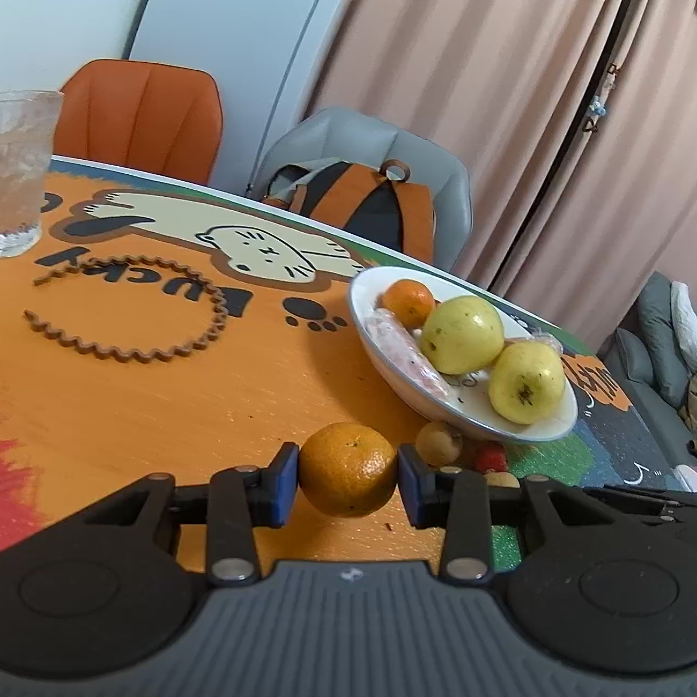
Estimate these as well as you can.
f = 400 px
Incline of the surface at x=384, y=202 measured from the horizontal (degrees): 36
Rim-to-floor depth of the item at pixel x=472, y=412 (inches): 1.3
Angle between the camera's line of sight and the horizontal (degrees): 32
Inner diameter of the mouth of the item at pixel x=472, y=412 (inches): 7.6
